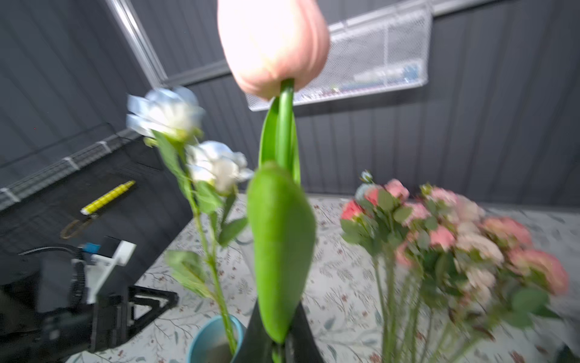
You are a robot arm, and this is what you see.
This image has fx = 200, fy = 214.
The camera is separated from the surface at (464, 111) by 46.6 cm.
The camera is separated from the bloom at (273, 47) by 6.4 cm.
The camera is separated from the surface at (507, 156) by 48.1 cm.
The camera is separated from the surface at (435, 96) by 47.2 cm.
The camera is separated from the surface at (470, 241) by 39.6 cm.
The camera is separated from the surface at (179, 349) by 46.1 cm.
